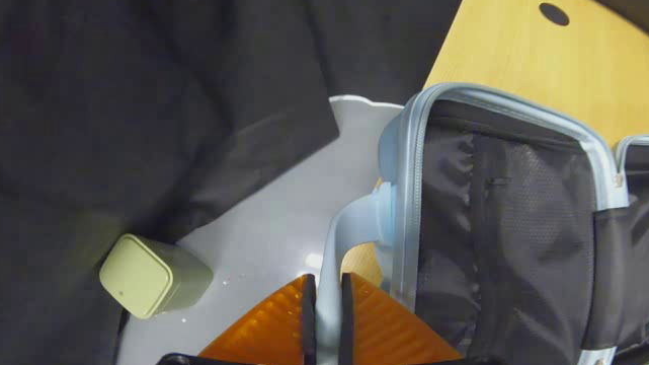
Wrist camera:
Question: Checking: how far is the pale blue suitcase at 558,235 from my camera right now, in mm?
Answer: 198 millimetres.

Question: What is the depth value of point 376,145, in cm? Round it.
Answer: 103 centimetres.

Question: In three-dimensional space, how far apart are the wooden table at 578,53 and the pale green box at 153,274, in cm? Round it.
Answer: 94 centimetres.

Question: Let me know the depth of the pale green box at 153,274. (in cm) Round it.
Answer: 65 centimetres.

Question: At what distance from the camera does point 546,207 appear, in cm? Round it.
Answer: 20 centimetres.

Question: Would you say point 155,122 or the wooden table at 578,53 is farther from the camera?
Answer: Point 155,122.

